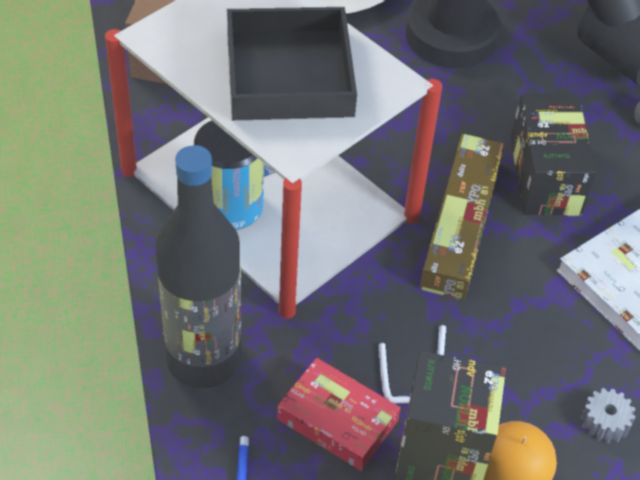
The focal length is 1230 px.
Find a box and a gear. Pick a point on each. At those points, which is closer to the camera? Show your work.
Box: at (552, 154), depth ≈ 135.3 cm
Gear: at (608, 415), depth ≈ 121.0 cm
Compare the depths: 121.0 < 135.3
Answer: gear
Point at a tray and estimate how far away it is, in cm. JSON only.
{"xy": [290, 63], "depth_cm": 122.8}
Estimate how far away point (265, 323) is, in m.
1.287
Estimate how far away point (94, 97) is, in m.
2.507
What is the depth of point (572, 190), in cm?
136.2
